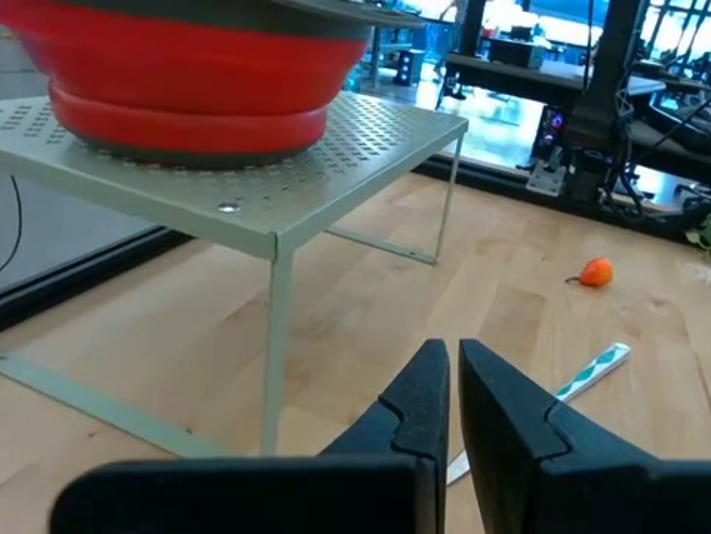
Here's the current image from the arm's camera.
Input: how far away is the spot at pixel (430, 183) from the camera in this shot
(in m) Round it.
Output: The camera is 0.74m from the spot at pixel (430, 183).
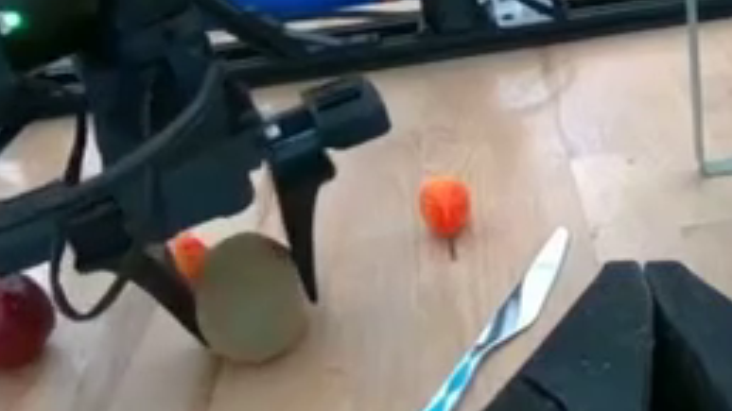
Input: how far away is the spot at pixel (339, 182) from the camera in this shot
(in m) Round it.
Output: The camera is 0.61m from the spot at pixel (339, 182).
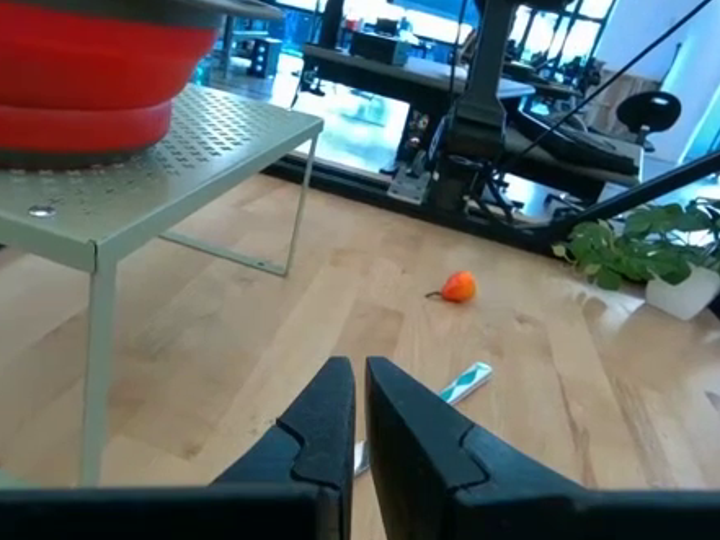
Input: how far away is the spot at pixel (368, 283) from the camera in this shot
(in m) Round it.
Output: The camera is 0.54m from the spot at pixel (368, 283).
